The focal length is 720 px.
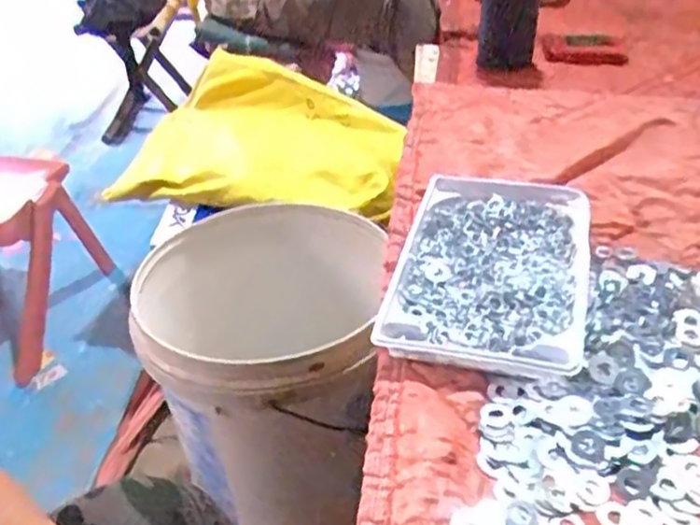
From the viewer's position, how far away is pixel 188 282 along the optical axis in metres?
0.944

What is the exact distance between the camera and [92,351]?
4.118 feet

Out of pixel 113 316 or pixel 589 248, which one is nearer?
pixel 589 248

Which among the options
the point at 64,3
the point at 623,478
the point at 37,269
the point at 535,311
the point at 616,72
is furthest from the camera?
the point at 64,3

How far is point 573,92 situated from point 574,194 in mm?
191

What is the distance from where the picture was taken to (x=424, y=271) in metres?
0.605

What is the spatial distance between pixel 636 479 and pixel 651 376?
3.12 inches

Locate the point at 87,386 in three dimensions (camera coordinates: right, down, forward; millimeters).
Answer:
(-454, 214, 1237)

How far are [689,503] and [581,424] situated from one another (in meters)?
0.077

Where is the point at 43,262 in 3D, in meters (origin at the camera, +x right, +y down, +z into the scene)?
(-0.490, -0.001, 1.145)

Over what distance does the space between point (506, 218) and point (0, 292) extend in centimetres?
99.9

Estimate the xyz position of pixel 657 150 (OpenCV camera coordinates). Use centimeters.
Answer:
(30.5, -11.1, 71.2)

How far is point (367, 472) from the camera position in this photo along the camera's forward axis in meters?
0.474

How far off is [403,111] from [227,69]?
1.029 ft

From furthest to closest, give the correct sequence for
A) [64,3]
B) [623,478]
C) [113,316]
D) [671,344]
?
[64,3] > [113,316] > [671,344] > [623,478]

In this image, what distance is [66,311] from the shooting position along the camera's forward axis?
128.4 cm

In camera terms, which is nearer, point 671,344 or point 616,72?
point 671,344

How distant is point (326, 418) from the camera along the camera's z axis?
0.719 meters

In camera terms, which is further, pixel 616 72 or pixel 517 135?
pixel 616 72

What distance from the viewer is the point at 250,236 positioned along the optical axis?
945mm

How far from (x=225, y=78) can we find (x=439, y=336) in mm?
696

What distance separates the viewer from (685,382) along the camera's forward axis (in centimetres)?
48.6

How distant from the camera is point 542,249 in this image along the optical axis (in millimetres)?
620
